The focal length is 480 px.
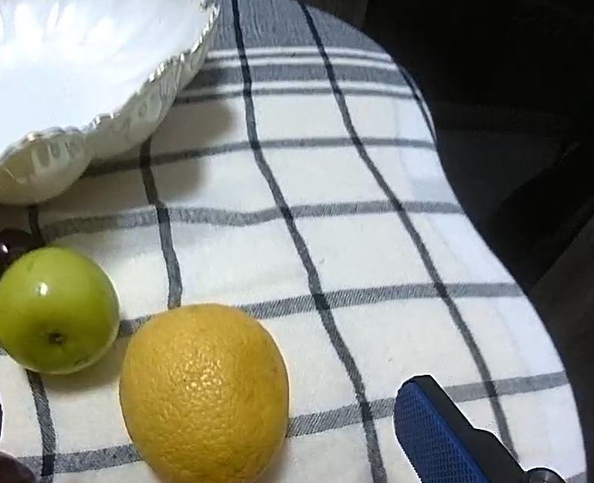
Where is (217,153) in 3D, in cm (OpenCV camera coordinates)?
(-4.3, -4.9, 25.9)

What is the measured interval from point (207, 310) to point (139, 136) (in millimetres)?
103

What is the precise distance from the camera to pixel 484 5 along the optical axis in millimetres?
497

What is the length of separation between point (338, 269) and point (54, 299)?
0.127 meters

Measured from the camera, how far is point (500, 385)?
0.197m

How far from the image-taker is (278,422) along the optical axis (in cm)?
13.4

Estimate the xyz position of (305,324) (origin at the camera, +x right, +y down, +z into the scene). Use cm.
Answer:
(0.4, 3.5, 20.0)

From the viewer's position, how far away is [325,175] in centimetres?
26.2

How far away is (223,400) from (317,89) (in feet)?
0.804

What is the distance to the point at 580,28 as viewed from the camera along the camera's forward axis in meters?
0.358

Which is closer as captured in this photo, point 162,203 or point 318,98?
point 162,203

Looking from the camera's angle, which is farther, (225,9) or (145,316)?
(225,9)

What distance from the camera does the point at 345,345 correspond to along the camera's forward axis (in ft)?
0.646

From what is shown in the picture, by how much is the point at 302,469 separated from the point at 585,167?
39.1 centimetres

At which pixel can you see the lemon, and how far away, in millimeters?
[202, 396], 123 millimeters

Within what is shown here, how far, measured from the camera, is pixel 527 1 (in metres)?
0.423

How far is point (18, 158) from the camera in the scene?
0.148m

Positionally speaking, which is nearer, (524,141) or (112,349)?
(112,349)
